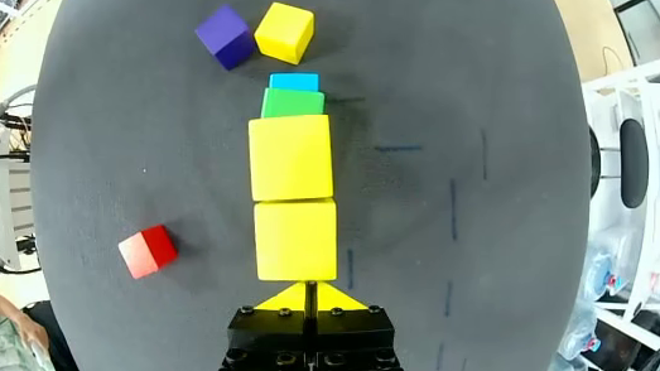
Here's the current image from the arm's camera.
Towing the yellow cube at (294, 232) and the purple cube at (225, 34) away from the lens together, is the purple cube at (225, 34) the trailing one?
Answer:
no
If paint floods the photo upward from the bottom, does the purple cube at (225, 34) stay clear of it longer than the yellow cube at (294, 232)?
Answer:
yes
